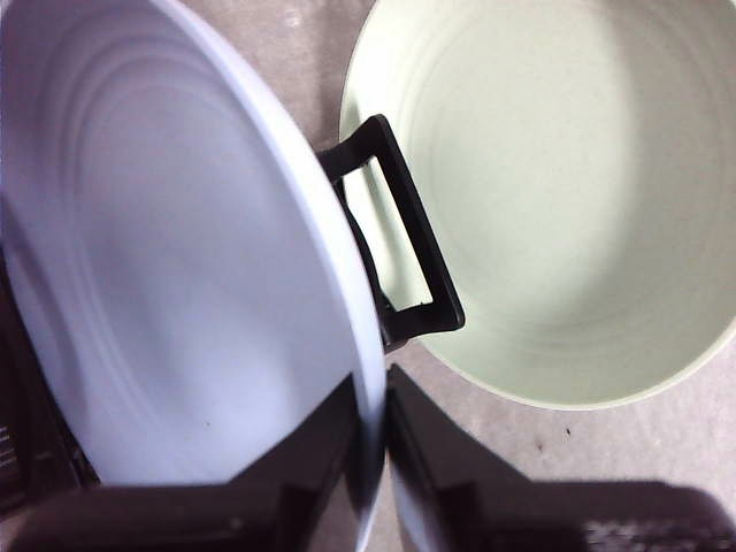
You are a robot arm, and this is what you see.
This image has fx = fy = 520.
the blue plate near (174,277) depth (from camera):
17.1 centimeters
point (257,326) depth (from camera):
15.6 centimeters
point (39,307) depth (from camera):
22.0 centimeters
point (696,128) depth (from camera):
18.2 centimeters
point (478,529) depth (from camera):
5.2 centimeters
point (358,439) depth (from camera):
10.2 centimeters
